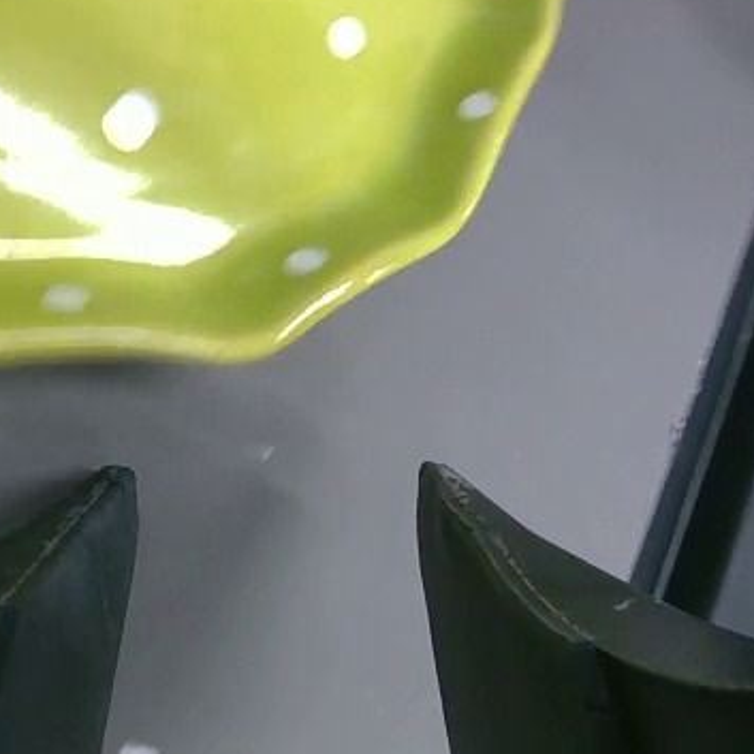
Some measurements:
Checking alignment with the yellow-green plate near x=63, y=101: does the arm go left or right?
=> Left
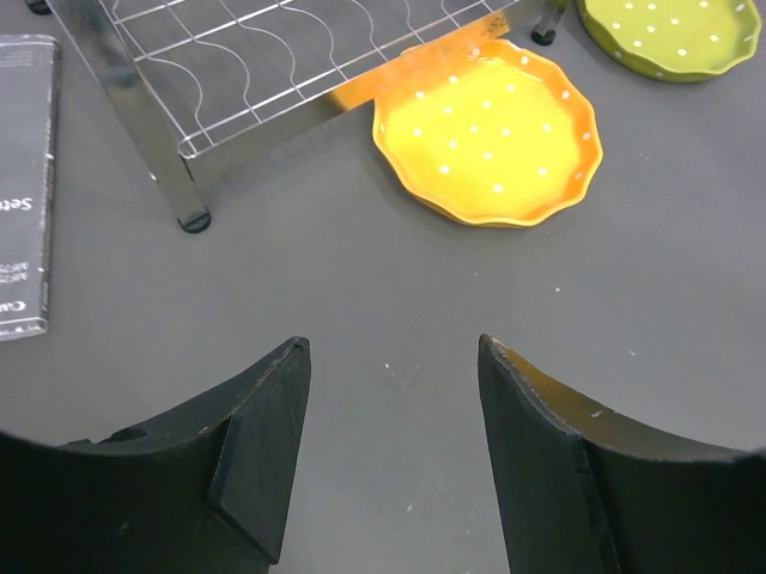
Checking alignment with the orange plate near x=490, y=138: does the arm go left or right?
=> Right
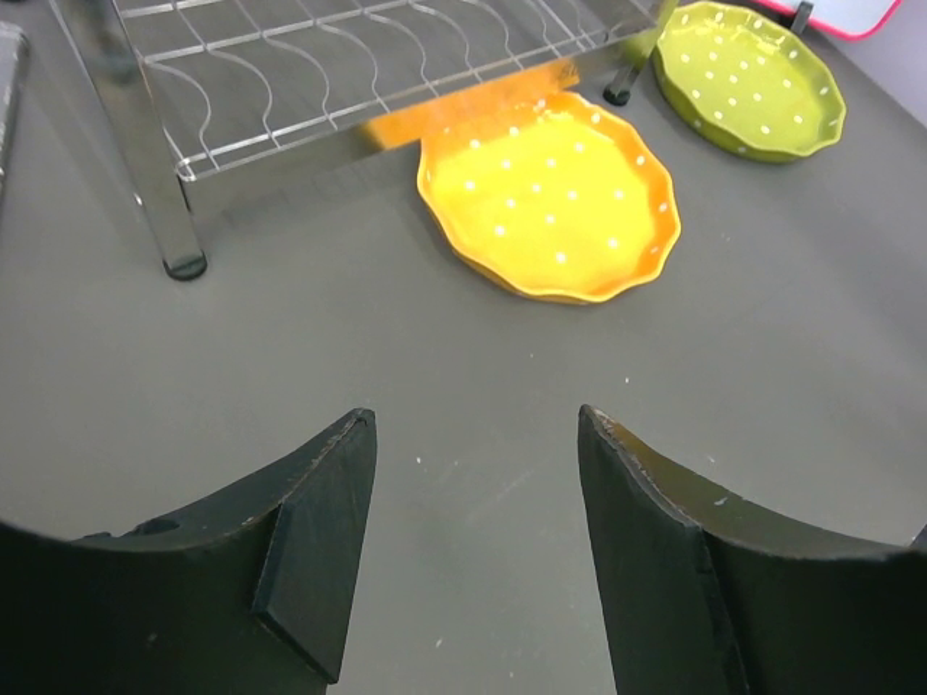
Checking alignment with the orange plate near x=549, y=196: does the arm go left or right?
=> Right
